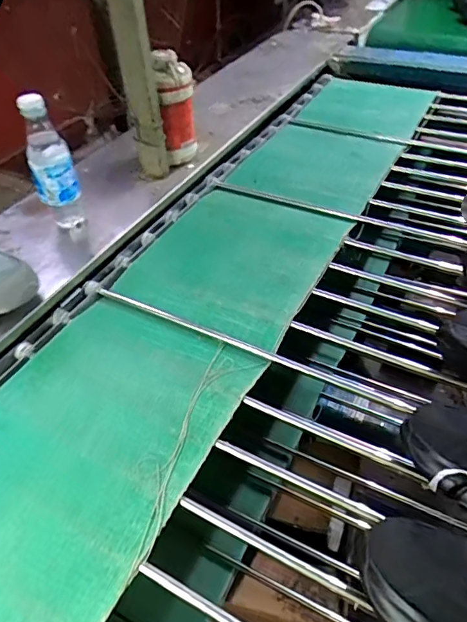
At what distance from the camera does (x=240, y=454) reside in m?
0.548

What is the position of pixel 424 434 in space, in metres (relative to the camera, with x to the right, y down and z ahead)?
(0.190, 0.123, 0.489)

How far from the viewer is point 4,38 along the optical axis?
182.0 centimetres

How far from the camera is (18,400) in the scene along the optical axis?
608 mm

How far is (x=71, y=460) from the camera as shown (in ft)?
1.804

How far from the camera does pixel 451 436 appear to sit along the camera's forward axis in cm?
47.6

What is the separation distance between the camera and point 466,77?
4.817 ft

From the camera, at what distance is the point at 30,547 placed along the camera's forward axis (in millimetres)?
486

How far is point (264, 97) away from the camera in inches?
46.70

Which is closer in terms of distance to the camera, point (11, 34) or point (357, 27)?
point (357, 27)

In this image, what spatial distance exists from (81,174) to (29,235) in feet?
0.663

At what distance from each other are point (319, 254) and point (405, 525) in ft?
1.453

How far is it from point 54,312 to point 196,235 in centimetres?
26.8

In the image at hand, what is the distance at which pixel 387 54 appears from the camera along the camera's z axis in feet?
4.969

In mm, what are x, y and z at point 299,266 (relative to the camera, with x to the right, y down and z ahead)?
(103, -69, 767)

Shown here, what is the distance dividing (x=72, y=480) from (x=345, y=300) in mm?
431

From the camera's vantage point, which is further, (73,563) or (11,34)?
(11,34)

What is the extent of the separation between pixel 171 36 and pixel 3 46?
3.879 ft

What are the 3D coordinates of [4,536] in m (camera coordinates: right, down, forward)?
(-0.225, 0.222, 0.494)

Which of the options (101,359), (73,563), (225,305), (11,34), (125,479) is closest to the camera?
(73,563)

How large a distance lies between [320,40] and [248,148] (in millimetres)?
742

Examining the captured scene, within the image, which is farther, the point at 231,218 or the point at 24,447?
the point at 231,218

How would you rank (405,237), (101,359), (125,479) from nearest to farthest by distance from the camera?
(125,479), (101,359), (405,237)
